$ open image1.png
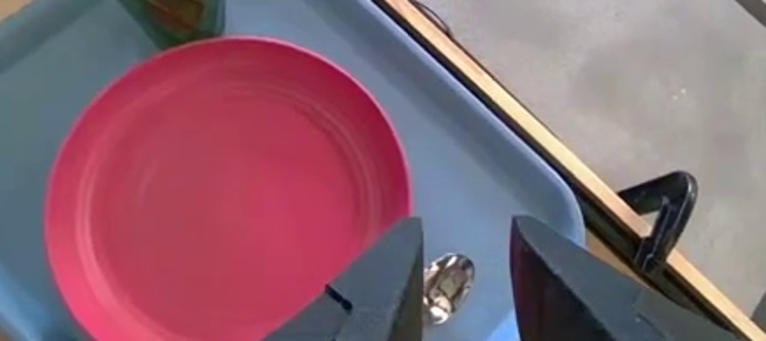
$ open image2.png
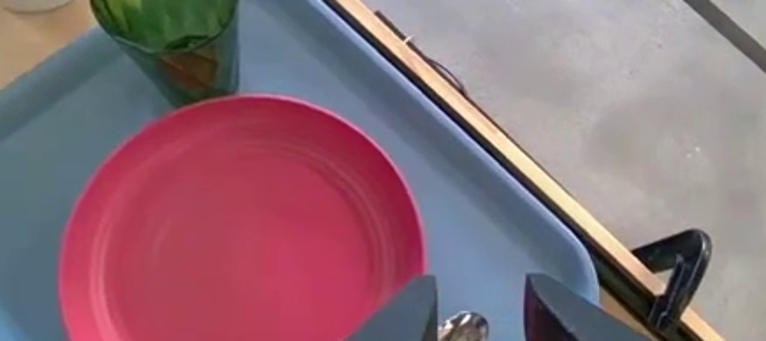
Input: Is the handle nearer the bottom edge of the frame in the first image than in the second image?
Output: no
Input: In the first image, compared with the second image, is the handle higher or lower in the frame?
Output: higher
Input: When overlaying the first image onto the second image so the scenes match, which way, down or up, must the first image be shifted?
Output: down
